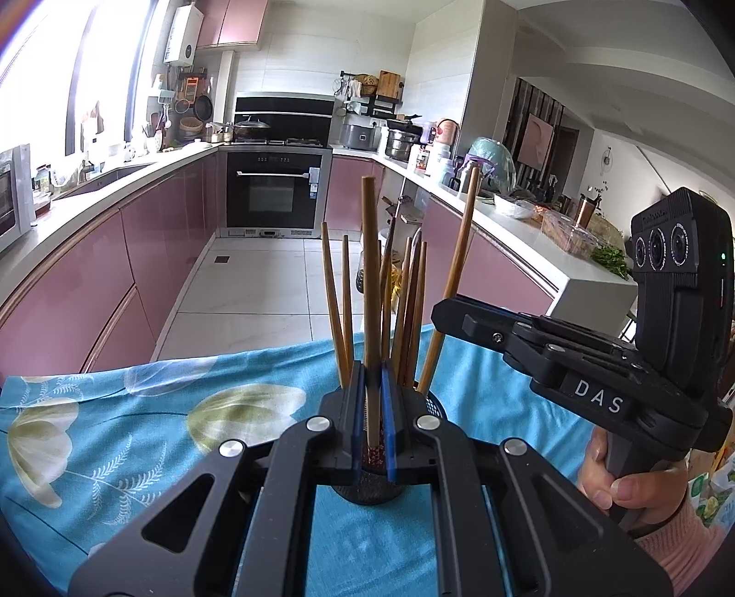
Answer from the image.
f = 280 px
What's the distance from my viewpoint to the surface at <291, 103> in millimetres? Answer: 1991 mm
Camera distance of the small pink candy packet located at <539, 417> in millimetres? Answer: Small pink candy packet not found
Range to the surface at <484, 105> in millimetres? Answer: 1366 mm
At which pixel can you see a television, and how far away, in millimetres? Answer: Not in the image
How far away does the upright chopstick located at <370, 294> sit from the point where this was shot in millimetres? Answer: 108 mm
